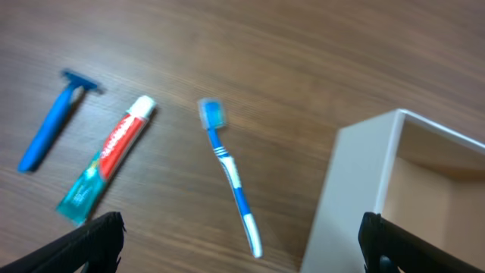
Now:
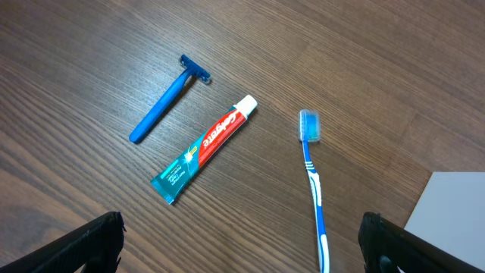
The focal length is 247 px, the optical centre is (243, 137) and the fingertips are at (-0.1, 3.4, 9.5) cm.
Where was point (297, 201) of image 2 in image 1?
[217, 189]
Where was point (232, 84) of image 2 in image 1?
[127, 89]
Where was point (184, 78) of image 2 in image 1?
[69, 94]
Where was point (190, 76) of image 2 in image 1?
[77, 91]
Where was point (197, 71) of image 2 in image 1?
[83, 84]
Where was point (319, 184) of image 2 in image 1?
[233, 167]
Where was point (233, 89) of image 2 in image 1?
[130, 93]
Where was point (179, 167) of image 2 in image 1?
[82, 187]
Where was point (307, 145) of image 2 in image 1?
[214, 132]
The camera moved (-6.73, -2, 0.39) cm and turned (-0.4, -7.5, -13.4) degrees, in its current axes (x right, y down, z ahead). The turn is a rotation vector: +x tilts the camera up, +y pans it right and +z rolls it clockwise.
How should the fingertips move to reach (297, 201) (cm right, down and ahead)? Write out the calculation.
Match in image 1: (217, 189)
Lens distortion: small
Corrected for the turn = (217, 189) rotated by (0.4, 7.5, 13.4) degrees = (238, 183)
Shift in x = 238 - 297 = -59 px
Pixels from centre = 238 - 243 = -5 px
Depth = (focal length × move right - pixels from centre × move ahead) / shift = (247 × (-6.73) - (-5) × 0.39) / (-59) = (-1662.31 - (-1.95)) / (-59) = -1660.36 / (-59) = 28.1 cm
Right of the camera = (x - centre x) × depth / focal length = (297 - 243) × 28.1 / 247 = 6.1 cm
Down from the camera = (y - centre y) × depth / focal length = (201 - 137) × 28.1 / 247 = 7.3 cm
From the fingertips = (right, down, depth) - fingertips = (6.1, 7.3, 28.1) - (-0.1, 3.4, 9.5) = (6.2, 3.9, 18.6) cm
If I closed now, would that point be between the fingertips? no
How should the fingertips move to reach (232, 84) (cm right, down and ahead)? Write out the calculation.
Match in image 1: (127, 89)
Lens distortion: small
Corrected for the turn = (127, 89) rotated by (0.4, 7.5, 13.4) degrees = (177, 69)
Shift in x = 177 - 232 = -55 px
Pixels from centre = 177 - 243 = -66 px
Depth = (focal length × move right - pixels from centre × move ahead) / shift = (247 × (-6.73) - (-66) × 0.39) / (-55) = (-1662.31 - (-25.74)) / (-55) = -1636.57 / (-55) = 29.8 cm
Right of the camera = (x - centre x) × depth / focal length = (232 - 243) × 29.8 / 247 = -1.3 cm
Down from the camera = (y - centre y) × depth / focal length = (84 - 137) × 29.8 / 247 = -6.4 cm
From the fingertips = (right, down, depth) - fingertips = (-1.3, -6.4, 29.8) - (-0.1, 3.4, 9.5) = (-1.2, -9.8, 20.3) cm
If I closed now, would that point be between the fingertips? no
